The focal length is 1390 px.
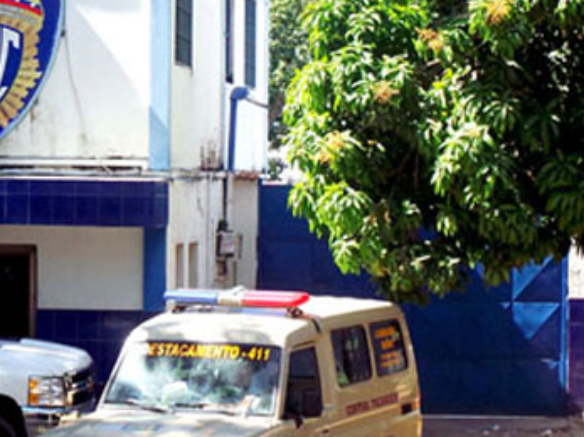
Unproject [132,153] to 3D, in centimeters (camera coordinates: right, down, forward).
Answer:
(-190, -77, 1664)

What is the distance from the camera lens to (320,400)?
35.7 ft

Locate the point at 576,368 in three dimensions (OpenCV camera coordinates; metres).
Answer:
(3.83, 2.03, 18.61)

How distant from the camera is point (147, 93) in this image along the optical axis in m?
16.7

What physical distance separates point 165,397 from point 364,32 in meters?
3.73

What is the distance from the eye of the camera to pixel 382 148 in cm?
1205

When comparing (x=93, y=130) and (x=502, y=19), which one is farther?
(x=93, y=130)

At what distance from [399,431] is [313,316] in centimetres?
176

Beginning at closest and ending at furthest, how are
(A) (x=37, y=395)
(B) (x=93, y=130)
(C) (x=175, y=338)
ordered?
(C) (x=175, y=338), (A) (x=37, y=395), (B) (x=93, y=130)

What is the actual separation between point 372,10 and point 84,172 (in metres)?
5.64

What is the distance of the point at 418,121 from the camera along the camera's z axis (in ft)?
39.1

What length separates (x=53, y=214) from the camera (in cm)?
1591

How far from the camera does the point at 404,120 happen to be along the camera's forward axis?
11.9 metres

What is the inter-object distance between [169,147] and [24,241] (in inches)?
82.9

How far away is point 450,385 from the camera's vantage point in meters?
18.9

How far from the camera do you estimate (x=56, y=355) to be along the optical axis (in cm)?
1395

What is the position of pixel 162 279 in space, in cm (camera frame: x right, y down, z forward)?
(-154, 73, 1658)

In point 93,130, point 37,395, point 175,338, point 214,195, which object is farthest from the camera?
point 214,195

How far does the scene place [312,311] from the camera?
11562 millimetres

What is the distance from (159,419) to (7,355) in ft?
13.4

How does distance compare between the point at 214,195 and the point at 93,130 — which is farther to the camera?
the point at 214,195

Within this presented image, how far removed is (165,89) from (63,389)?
4453mm

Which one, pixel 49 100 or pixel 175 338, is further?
pixel 49 100
